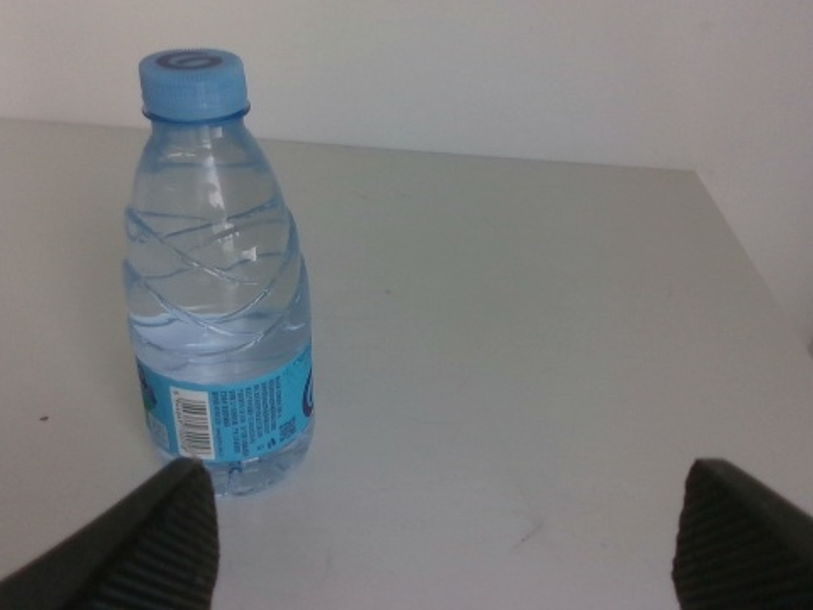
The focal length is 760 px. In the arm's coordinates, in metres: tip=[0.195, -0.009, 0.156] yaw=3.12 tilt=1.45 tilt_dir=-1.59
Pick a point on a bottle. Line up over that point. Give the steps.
Bottle: pixel (214, 270)
Going straight down, the gripper lands: below the picture
Offset right in the picture ~ -0.070 m
Offset up in the picture ~ 0.136 m
Picture right, in the arm's axes = (cos(yaw), sin(yaw)) = (cos(3.12), sin(3.12)) = (-1.000, 0.022)
Picture up, in the arm's axes = (-sin(yaw), cos(yaw)) = (-0.022, -1.000)
Move = offset right * picture right + offset up * picture up = -0.070 * (-1.000, 0.022) + 0.136 * (-0.022, -1.000) = (0.067, -0.138) m
Target = tip + move = (0.195, -0.009) + (0.067, -0.138) = (0.262, -0.147) m
Distance to move = sqrt(0.067**2 + (-0.138)**2) = 0.153 m
Lined up before moving (within 0.02 m)? 0.153 >= 0.02, so no
